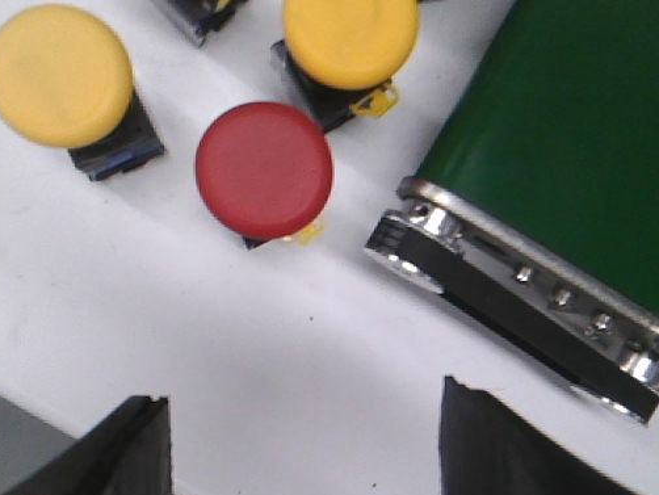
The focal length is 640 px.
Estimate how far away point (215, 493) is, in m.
0.254
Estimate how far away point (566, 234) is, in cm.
18.8
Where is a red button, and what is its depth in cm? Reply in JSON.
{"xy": [264, 158], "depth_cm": 17.5}
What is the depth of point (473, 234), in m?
0.193
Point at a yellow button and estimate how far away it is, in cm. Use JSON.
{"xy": [59, 78], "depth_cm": 17.1}
